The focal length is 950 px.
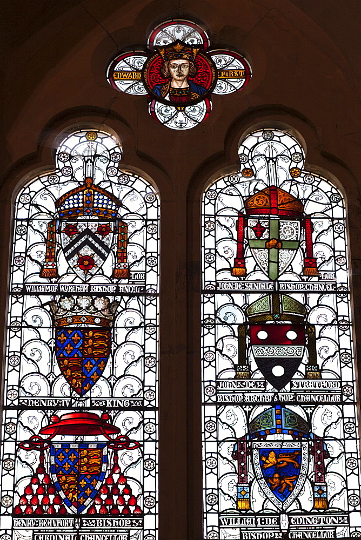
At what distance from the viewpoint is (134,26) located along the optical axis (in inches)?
313

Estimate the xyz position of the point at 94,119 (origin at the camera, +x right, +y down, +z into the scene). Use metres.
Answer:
(-0.69, -1.21, 7.67)

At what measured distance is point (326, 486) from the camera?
6.62 m

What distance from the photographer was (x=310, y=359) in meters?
6.96

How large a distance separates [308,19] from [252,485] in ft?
12.6

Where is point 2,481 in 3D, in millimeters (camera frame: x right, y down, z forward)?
(-1217, 1450, 6539)

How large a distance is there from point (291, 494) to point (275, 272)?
5.44ft

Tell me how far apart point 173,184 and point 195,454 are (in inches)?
82.6

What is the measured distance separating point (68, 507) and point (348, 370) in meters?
2.23

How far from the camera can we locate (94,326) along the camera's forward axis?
23.1ft

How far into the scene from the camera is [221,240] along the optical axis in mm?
7332

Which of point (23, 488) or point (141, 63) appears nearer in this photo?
point (23, 488)

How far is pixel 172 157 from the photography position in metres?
7.47

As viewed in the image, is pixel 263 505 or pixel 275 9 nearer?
pixel 263 505

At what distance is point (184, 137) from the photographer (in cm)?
755

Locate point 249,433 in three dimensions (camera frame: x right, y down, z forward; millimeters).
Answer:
(487, 1160, 6746)

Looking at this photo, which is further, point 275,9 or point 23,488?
point 275,9

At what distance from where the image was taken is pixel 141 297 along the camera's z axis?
716cm

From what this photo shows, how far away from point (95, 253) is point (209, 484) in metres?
1.94

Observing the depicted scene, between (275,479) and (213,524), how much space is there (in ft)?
1.75

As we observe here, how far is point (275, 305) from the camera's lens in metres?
7.13
